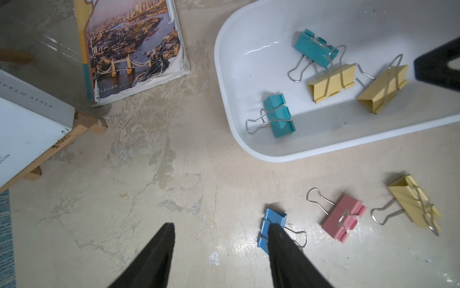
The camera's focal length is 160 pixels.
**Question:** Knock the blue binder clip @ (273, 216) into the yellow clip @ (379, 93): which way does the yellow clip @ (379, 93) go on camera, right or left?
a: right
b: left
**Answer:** a

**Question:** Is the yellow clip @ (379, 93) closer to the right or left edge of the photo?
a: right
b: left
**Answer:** a

